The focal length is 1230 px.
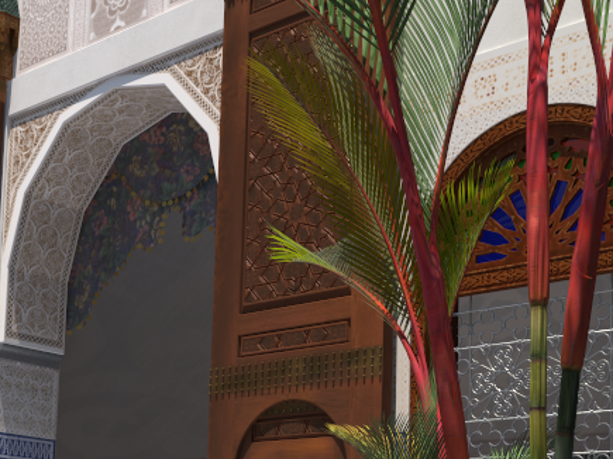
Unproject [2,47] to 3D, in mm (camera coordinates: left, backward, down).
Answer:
(1054, -4346, -626)

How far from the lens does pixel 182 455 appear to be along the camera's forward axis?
6663mm

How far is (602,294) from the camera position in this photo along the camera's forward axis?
5303 millimetres

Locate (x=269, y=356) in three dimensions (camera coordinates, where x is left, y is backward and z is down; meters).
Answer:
(0.09, -3.20, 0.33)

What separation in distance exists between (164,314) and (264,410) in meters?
3.92

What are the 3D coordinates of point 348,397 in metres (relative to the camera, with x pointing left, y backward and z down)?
(-0.10, -3.00, 0.41)

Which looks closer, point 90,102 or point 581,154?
point 581,154

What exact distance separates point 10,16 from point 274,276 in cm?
170

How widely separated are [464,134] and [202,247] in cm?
402

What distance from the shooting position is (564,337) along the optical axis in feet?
5.99

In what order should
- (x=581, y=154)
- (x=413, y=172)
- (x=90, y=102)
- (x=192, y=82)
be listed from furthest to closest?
(x=90, y=102) → (x=192, y=82) → (x=581, y=154) → (x=413, y=172)

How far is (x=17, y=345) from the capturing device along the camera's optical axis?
413 cm

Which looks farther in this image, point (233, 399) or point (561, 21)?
point (233, 399)

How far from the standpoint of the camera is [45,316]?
4239mm

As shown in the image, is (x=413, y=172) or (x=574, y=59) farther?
(x=574, y=59)

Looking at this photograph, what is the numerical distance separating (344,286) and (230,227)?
45 cm

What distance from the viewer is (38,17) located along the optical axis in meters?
4.34

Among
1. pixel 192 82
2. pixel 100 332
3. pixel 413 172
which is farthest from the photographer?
pixel 100 332

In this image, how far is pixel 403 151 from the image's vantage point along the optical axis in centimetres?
196

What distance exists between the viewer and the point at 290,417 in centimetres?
313

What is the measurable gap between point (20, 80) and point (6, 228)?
20.2 inches

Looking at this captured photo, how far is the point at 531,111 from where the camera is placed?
217cm

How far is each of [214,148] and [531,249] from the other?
166 centimetres
